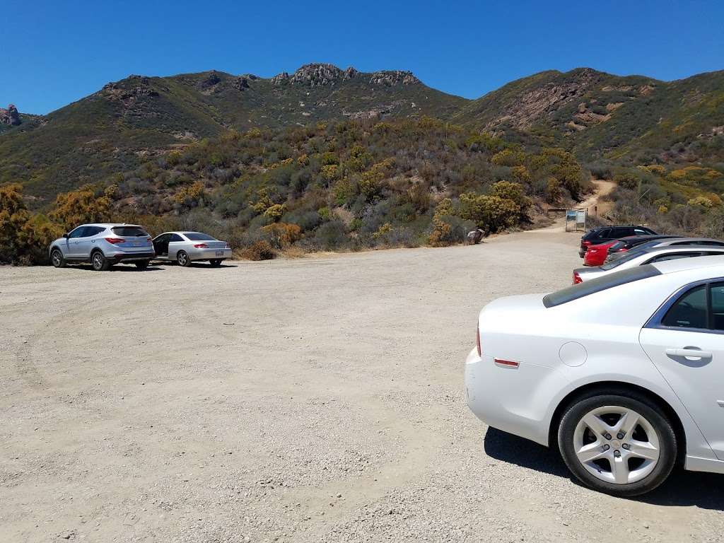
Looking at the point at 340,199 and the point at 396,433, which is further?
the point at 340,199

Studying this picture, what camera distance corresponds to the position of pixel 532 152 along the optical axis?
43625 mm

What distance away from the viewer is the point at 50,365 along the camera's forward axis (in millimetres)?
6441

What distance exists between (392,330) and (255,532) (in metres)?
5.35

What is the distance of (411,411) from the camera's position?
4.85m

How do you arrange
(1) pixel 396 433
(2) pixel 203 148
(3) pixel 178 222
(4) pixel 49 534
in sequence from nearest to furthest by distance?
1. (4) pixel 49 534
2. (1) pixel 396 433
3. (3) pixel 178 222
4. (2) pixel 203 148

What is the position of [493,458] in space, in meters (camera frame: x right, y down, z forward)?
(1.06, 1.51, 3.93)

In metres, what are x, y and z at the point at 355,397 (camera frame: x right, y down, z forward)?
(-0.06, 1.35, 5.22)

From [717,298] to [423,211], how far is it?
27.7 metres

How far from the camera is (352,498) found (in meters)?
3.40

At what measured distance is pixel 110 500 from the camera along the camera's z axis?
11.1 feet

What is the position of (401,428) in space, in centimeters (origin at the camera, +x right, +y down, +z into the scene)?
(36, 144, 447)

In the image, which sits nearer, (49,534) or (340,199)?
(49,534)

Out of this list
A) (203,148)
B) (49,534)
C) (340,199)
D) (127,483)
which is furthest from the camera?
(203,148)

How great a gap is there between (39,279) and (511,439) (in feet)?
46.8

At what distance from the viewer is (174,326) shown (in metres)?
8.54

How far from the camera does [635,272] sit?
3.80 meters

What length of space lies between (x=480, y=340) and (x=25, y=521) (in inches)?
131

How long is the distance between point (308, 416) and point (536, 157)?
3832 cm

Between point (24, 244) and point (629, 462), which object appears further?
point (24, 244)

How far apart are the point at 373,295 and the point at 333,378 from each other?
580cm

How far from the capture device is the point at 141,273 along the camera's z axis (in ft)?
49.9

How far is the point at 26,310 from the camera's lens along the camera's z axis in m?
9.68
